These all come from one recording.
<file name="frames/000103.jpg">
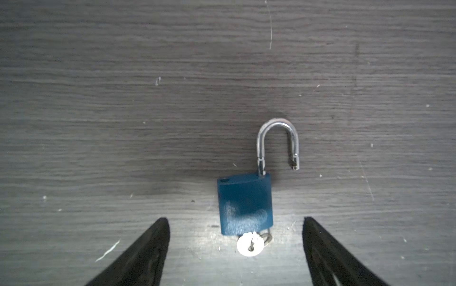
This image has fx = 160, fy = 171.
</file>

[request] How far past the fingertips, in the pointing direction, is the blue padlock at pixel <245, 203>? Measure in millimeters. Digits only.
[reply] 15
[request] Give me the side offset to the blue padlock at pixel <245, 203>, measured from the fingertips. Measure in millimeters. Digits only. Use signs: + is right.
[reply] 9
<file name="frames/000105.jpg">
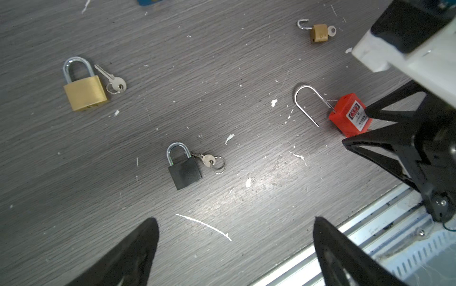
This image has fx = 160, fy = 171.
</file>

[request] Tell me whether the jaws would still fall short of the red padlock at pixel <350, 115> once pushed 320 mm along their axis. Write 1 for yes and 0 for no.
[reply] 0
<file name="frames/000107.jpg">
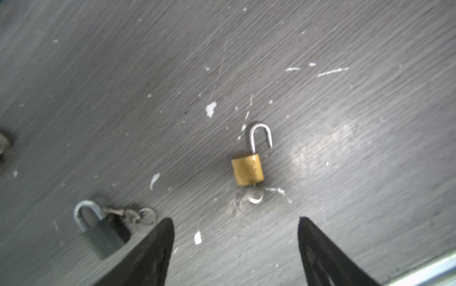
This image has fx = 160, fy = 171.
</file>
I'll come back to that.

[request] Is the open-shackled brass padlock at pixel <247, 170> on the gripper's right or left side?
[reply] right
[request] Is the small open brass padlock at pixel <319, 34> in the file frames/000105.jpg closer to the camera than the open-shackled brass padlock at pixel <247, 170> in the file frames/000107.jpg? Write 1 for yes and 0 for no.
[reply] 0
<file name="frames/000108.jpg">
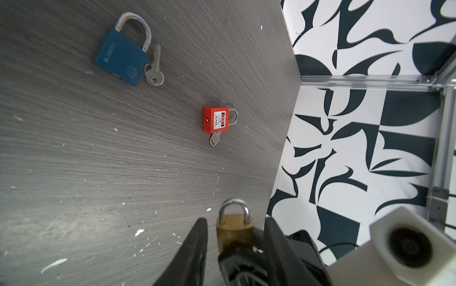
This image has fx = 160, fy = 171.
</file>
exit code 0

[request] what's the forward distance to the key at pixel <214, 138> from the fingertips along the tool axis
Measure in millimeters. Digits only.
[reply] 204
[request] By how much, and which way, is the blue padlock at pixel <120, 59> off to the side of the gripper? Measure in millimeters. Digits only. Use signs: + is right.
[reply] -105
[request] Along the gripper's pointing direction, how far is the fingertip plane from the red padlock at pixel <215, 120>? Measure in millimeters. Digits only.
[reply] 186
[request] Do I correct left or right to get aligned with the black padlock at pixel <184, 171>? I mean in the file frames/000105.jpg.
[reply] left
